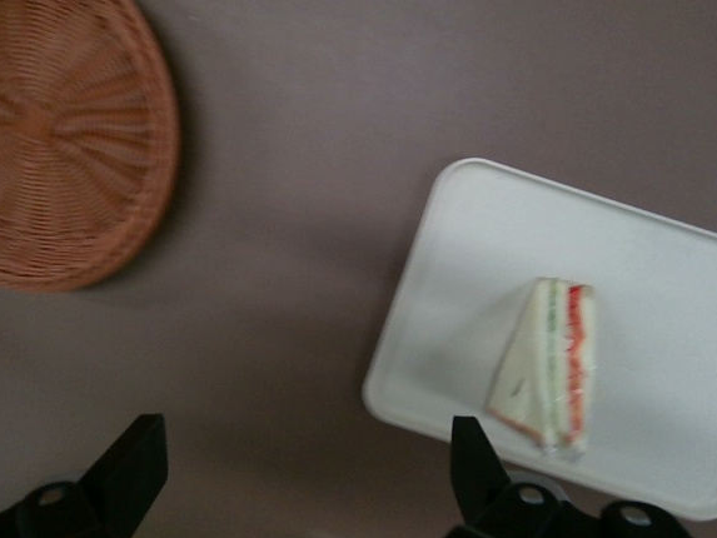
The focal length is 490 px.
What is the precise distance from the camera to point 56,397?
516 millimetres

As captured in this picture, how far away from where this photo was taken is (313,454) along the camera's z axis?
50.8cm

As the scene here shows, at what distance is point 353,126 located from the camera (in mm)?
422

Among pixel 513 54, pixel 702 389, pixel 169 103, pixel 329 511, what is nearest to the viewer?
pixel 169 103

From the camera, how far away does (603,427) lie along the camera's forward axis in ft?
1.548

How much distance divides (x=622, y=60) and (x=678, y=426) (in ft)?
1.109

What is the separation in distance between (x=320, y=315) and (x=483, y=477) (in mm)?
360

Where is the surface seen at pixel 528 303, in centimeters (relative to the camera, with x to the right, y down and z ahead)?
(15.5, 3.1, 44.5)

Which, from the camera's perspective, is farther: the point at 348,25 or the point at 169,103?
the point at 348,25

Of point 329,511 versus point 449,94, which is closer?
point 449,94

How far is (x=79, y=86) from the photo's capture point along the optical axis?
41.5cm

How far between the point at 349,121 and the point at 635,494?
0.456m

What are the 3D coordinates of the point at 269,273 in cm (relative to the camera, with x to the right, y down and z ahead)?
(-8.5, 0.4, 46.2)

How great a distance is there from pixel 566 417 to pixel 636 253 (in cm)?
16.1

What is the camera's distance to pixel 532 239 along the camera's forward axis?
0.433m

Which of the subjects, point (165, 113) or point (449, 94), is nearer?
point (165, 113)

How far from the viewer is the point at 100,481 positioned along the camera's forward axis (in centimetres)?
11.1

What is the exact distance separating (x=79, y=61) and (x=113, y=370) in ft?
0.986

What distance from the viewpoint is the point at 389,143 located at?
0.423 metres

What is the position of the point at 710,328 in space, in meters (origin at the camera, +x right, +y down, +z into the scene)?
(0.315, 0.053, 0.439)

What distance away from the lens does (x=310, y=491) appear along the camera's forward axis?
1.705 feet

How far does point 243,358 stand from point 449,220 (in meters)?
0.244

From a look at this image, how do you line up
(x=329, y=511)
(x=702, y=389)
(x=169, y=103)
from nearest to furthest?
1. (x=169, y=103)
2. (x=702, y=389)
3. (x=329, y=511)
